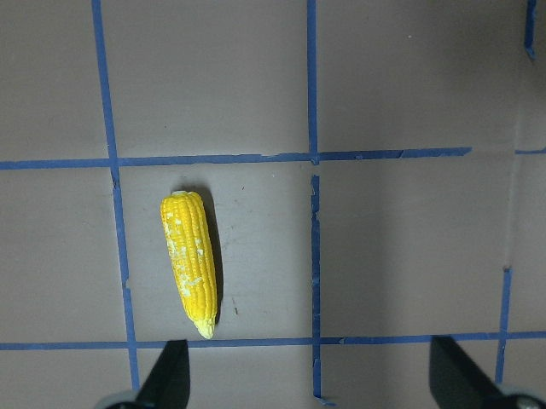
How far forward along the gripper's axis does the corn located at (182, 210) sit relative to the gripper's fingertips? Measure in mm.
277mm.
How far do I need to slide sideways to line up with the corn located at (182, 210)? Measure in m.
0.116m left.
